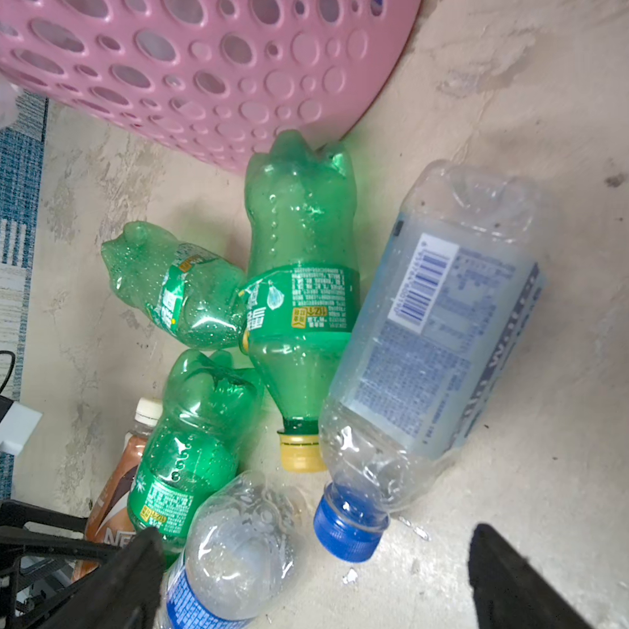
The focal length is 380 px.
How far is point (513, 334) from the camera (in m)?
0.15
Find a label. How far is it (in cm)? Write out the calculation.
Position in the image: (190, 256)
Edges: (155, 323), (200, 247)
Span in pixels = sqrt((200 - 155)^2 + (323 - 247)^2) = 88 px
Physical span ≈ 5.7 cm
Depth = focal length * physical span / span in pixels = 380 * 5.7 / 88 = 24.6 cm
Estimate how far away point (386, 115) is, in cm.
22.4
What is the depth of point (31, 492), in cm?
51.7
